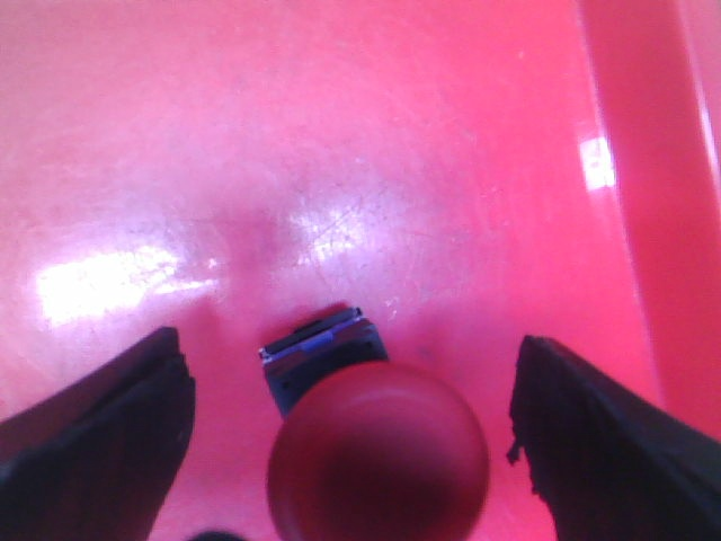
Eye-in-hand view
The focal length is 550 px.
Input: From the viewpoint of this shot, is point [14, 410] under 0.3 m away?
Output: Yes.
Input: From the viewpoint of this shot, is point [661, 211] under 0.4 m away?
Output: Yes.
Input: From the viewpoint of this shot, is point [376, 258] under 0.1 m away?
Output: No.
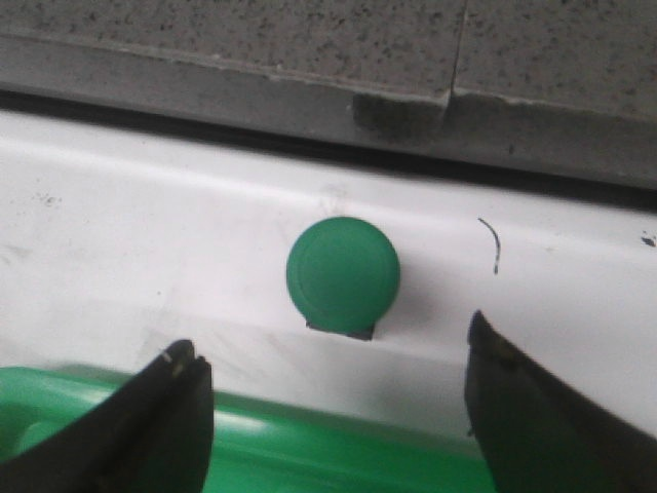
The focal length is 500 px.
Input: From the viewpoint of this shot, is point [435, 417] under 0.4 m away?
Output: Yes.
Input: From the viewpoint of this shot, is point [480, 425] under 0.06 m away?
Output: No.
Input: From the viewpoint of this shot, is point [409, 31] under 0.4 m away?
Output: Yes.
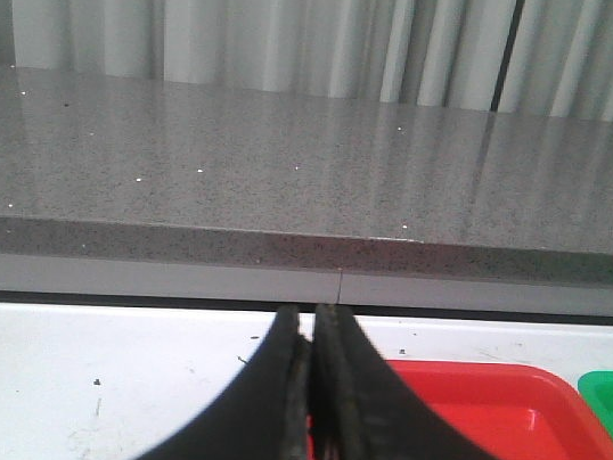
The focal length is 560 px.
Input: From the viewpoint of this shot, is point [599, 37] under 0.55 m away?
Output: No.
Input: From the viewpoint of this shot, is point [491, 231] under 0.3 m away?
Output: No.
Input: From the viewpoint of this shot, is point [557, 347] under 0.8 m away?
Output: Yes.
